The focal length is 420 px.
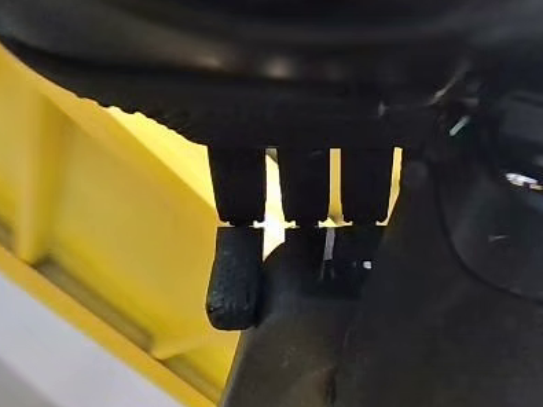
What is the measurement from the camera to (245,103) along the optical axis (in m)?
0.07

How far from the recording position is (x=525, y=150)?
57mm

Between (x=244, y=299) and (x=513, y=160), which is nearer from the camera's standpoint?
(x=513, y=160)

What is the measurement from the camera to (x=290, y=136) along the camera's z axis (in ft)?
0.27

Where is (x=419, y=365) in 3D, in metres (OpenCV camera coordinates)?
(0.026, 0.029, 0.071)

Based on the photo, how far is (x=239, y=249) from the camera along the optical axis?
0.12m

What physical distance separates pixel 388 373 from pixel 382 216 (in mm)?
59

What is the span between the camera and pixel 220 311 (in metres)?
0.11

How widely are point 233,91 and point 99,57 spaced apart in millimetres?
17

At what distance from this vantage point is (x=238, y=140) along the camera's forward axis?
0.09 m

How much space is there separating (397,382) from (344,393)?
0.01m

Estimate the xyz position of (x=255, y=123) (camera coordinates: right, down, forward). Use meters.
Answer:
(-0.003, -0.014, 0.077)

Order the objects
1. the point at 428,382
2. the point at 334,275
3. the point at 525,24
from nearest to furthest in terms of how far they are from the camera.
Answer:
the point at 525,24 → the point at 428,382 → the point at 334,275

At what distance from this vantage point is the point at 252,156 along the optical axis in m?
0.12

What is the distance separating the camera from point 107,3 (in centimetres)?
5.4

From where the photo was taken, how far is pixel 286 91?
61 millimetres

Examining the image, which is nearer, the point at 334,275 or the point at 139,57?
the point at 139,57

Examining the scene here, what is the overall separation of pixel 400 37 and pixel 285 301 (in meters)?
0.07

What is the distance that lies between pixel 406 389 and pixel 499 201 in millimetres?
41

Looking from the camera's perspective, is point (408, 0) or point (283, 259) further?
point (283, 259)

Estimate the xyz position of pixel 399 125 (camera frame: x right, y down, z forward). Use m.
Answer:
(0.021, -0.013, 0.067)

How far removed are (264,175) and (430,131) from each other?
0.234 ft

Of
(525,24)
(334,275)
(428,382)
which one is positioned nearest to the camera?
(525,24)
